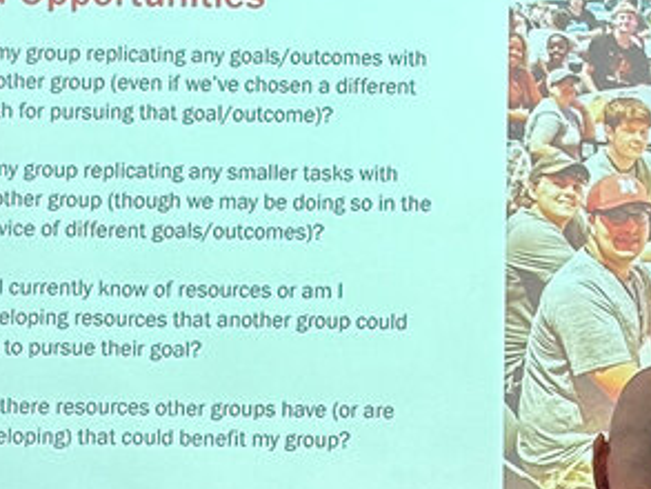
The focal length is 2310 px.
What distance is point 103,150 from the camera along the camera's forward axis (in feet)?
19.0

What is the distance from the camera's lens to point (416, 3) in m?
5.79

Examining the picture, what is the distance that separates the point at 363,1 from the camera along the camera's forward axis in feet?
19.1

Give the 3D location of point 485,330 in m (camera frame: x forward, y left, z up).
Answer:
(5.68, -0.39, -0.21)

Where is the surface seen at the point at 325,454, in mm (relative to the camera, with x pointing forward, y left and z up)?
(5658, 1, -515)

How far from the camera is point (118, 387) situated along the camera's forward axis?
18.7 ft

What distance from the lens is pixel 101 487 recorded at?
5.68 metres

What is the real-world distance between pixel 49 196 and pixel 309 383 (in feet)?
2.61

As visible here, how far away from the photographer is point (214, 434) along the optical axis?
224 inches

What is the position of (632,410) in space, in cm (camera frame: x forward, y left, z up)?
(299, -40, -22)

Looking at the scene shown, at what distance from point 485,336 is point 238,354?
24.0 inches

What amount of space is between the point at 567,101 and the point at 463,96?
261 mm

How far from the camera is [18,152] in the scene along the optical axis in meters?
5.81

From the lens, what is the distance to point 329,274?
5713 millimetres

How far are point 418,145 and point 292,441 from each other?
80 centimetres

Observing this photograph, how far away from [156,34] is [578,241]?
1.17 m

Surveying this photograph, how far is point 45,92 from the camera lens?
5.83 m

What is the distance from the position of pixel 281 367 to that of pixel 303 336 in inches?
3.7
